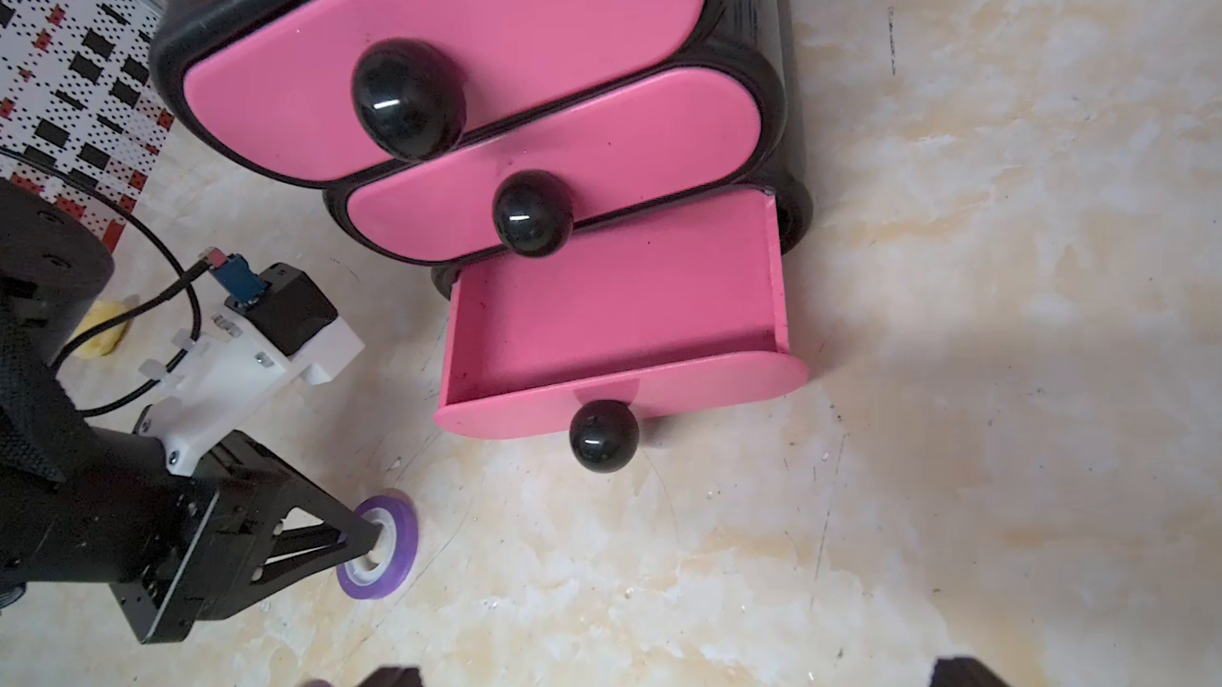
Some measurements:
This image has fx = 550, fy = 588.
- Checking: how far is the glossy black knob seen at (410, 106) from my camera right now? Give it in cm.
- 15.9 centimetres
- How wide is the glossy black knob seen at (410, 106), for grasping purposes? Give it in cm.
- 3.0 centimetres
